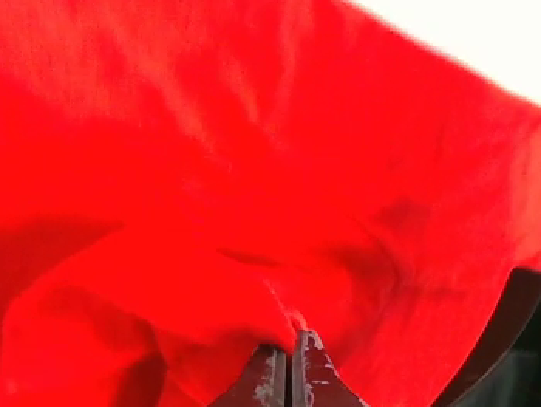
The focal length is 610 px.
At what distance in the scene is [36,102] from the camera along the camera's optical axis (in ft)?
0.512

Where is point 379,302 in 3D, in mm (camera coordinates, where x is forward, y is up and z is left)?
(277, -46, -50)

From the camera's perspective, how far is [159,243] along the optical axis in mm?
187

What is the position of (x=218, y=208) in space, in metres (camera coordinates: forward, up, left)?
(0.204, -0.002, 0.017)

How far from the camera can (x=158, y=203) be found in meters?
0.187

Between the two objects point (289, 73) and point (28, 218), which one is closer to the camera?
point (28, 218)

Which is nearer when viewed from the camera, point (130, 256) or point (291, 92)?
point (130, 256)

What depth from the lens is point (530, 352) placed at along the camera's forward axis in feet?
0.774

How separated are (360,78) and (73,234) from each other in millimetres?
135

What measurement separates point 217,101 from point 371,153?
87 mm

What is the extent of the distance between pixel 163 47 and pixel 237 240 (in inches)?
2.67

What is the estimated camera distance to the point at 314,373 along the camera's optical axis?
0.361ft

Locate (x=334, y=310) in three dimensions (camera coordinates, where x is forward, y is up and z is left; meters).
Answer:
(0.257, -0.046, -0.027)

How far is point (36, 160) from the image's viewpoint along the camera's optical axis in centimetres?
15.8

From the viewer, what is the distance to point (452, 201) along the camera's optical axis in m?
0.308

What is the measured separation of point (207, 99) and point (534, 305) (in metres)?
0.154

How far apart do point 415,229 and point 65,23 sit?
183 mm

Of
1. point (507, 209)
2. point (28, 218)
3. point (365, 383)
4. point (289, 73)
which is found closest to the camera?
point (28, 218)

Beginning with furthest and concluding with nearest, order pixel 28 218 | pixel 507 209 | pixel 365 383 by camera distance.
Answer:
pixel 507 209
pixel 365 383
pixel 28 218

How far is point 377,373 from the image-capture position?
0.904 ft

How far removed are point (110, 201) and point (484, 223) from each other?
22.8 cm

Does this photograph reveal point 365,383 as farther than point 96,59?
Yes

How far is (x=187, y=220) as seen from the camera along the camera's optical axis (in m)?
0.196
